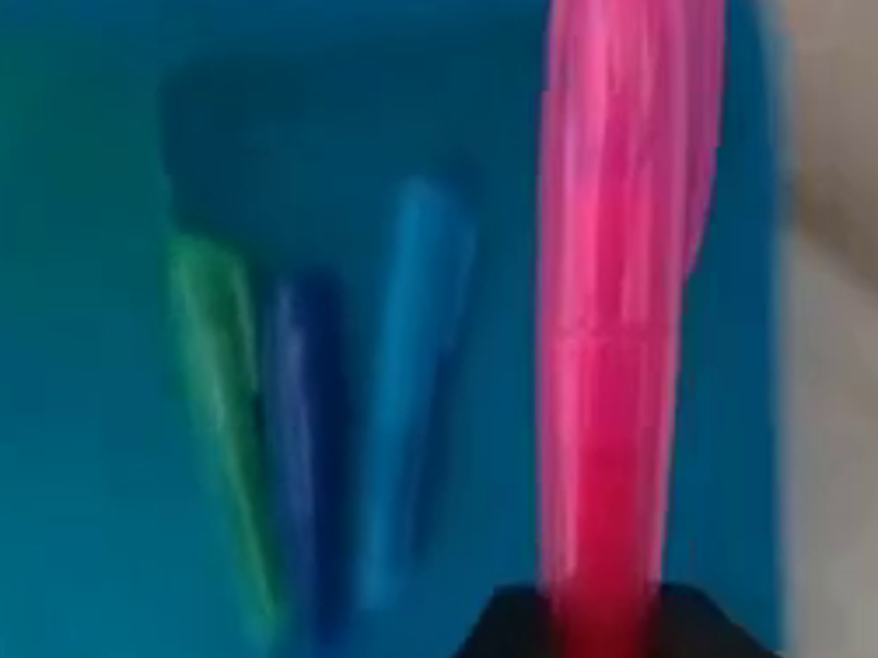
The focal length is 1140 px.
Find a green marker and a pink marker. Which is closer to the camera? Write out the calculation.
Green marker: at (208, 278), depth ~ 21.5 cm
Pink marker: at (638, 26), depth ~ 9.0 cm
Compare the depths: 9.0 < 21.5
Closer: pink marker
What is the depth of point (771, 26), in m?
0.181
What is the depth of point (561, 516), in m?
0.096
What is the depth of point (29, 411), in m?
0.186
